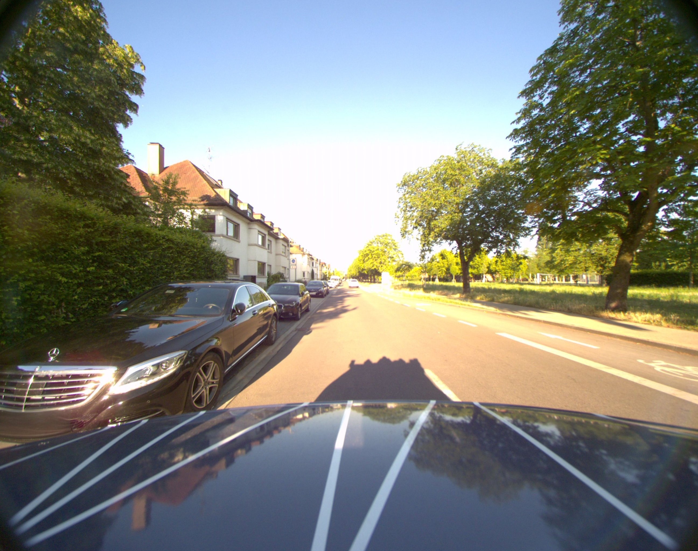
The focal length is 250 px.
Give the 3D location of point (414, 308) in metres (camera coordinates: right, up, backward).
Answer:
(3.41, -1.61, -13.04)

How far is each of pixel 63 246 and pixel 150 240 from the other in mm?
2522

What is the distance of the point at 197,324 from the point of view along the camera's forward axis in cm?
346

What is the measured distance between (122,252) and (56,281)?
63.8 inches

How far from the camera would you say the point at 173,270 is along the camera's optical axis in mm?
8209

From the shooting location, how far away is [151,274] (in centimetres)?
733

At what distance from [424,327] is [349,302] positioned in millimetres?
9608

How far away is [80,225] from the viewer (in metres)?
5.33

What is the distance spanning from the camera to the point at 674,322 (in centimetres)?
676

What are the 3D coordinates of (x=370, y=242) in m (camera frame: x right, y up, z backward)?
(4.74, 8.41, -57.23)

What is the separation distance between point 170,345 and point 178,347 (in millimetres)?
80

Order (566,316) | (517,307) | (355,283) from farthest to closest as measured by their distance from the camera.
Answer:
(355,283) > (517,307) > (566,316)

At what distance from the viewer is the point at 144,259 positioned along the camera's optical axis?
23.4 ft

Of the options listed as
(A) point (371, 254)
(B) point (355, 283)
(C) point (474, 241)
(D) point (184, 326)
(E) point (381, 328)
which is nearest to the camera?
(D) point (184, 326)

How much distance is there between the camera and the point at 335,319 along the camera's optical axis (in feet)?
33.8

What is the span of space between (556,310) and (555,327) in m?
3.57

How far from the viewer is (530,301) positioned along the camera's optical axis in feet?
40.8

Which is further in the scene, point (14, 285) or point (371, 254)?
point (371, 254)

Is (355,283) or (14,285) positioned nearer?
(14,285)

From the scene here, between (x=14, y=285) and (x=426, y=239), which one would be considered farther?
(x=426, y=239)

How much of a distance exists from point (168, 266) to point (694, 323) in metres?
15.5

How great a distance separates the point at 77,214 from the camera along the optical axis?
537 cm

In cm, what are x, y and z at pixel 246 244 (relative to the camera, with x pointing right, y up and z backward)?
(-957, 313, -2262)
